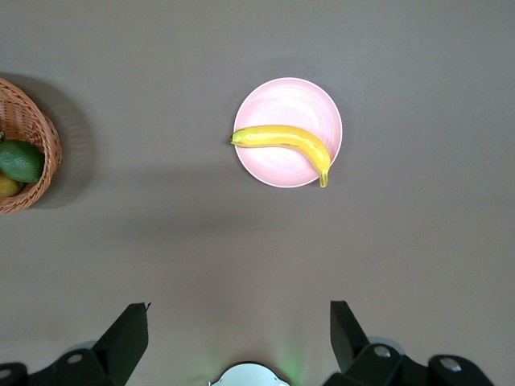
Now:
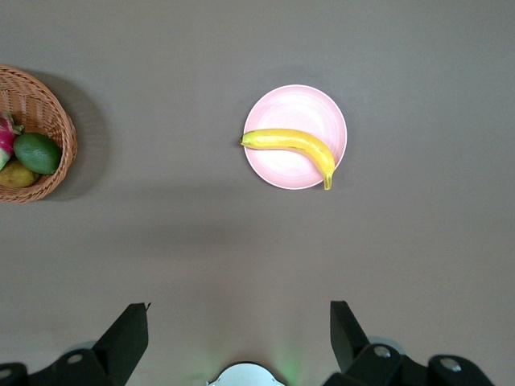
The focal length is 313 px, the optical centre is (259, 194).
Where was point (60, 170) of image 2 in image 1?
[44, 177]
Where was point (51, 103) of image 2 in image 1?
[29, 108]
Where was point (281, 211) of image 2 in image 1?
[276, 210]
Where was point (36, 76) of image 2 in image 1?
[11, 80]
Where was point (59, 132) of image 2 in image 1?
[40, 138]
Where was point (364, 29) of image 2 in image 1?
[358, 14]
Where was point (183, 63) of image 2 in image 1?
[167, 59]
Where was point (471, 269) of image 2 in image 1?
[475, 262]
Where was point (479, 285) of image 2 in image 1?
[484, 277]
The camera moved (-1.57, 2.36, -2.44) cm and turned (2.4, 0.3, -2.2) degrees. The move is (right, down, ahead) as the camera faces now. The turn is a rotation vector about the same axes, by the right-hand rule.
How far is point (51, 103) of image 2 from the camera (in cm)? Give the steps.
Match in image 1: (29, 108)
Lens distortion: small
With the camera's turn undone = (29, 108) rotated by (-2.4, -0.3, 2.2) degrees = (32, 113)
Parallax in x = 32 - 51 = -19 px
Pixels from centre = 32 - 259 = -227 px
Depth = (focal length * move right - pixels from centre * move ahead) / parallax = (313 * (-1.57) - (-227) * (-2.44)) / (-19) = (-491.41 - 553.88) / (-19) = -1045.29 / (-19) = 55.0 cm
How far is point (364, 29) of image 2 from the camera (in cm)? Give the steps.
Match in image 1: (358, 14)
Lens distortion: small
With the camera's turn undone = (358, 14) rotated by (-2.4, -0.3, 2.2) degrees = (360, 35)
Parallax in y = 35 - 29 = 6 px, too small to triangulate
Depth ~ 58.0 cm
